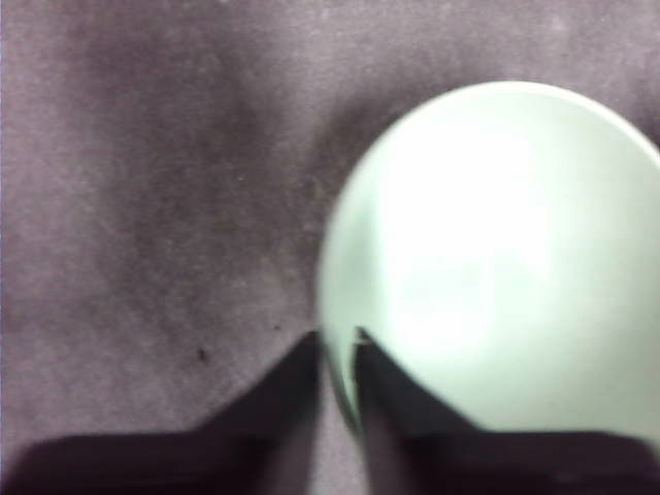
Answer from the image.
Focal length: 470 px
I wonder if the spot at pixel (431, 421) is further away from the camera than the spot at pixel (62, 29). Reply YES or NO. NO
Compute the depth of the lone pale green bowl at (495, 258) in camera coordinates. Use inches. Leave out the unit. 7
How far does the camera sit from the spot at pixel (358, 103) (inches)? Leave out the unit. 8
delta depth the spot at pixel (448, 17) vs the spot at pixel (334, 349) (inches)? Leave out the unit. 3
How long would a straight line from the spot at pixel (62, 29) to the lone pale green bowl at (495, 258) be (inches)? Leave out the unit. 7
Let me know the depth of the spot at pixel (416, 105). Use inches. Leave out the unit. 8
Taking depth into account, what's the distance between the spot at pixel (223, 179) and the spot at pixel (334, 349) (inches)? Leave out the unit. 3
